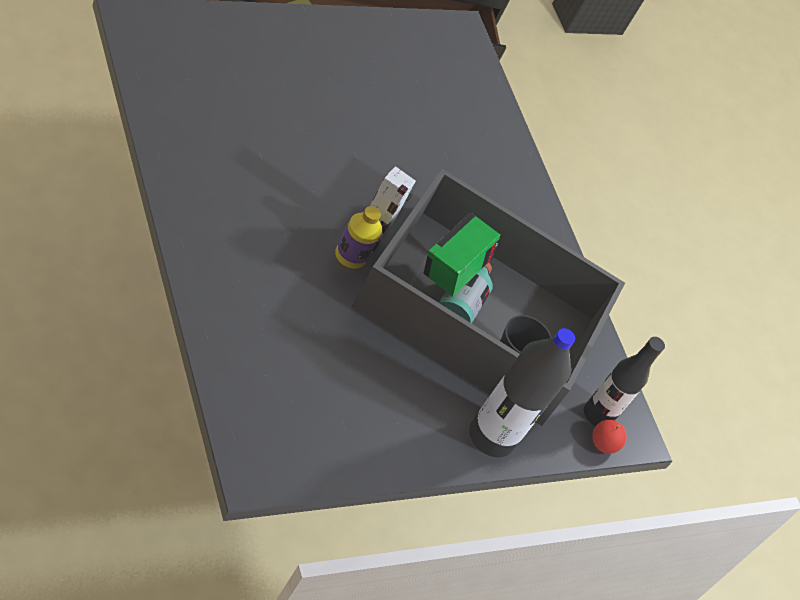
depth from camera for the box at pixel column 391, row 199
Answer: Close to 2.65 m.
depth from camera for the bottle at pixel column 359, row 238
Answer: Close to 2.66 m.
depth from camera for point column 375, row 201
Answer: Close to 2.67 m.
depth from camera for point column 487, row 296
Answer: Close to 2.73 m.
depth from camera for point column 218, row 75
Answer: Close to 2.89 m.
depth from camera for point column 112, row 599
Answer: Close to 2.97 m.
